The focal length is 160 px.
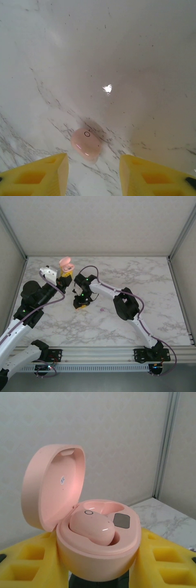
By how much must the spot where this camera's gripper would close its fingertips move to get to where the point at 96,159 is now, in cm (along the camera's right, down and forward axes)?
(0.1, 0.7, 2.0)

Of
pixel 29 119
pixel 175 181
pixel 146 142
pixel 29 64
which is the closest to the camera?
pixel 175 181

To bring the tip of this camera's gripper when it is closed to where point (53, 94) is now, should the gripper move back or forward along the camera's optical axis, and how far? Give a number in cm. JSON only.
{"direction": "forward", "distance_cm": 2.1}

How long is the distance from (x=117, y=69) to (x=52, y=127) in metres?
0.076

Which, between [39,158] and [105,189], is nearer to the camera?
[105,189]

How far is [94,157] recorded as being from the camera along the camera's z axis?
10.4 centimetres

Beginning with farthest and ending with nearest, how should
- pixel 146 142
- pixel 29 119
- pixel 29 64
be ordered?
pixel 29 119 > pixel 29 64 > pixel 146 142

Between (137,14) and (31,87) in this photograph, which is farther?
(31,87)

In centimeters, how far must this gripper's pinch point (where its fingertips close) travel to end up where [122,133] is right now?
2.3

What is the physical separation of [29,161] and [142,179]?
14.9cm

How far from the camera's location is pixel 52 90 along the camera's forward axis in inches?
4.44

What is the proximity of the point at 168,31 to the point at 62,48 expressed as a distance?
57mm

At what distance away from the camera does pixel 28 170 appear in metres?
0.069

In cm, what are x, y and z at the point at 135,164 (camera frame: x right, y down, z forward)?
(1.8, 3.2, 7.7)

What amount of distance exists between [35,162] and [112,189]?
0.236 feet

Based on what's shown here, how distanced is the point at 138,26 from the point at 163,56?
0.017m

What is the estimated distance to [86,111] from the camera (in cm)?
10.4

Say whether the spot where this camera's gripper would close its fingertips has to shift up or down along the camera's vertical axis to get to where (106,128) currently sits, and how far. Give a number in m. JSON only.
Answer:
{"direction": "up", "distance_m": 0.017}

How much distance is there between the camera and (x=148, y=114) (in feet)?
0.274

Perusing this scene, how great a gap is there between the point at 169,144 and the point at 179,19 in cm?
5.9

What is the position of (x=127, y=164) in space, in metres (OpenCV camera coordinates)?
(0.014, 0.032, 0.077)

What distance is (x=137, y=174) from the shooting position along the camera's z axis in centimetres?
6.7

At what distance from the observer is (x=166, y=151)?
0.086m

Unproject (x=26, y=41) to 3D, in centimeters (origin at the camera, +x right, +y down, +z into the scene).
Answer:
(-4.8, -3.8, 10.7)

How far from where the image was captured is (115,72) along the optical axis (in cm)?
8.4

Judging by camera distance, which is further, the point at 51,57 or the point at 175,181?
the point at 51,57

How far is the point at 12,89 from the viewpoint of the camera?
138mm
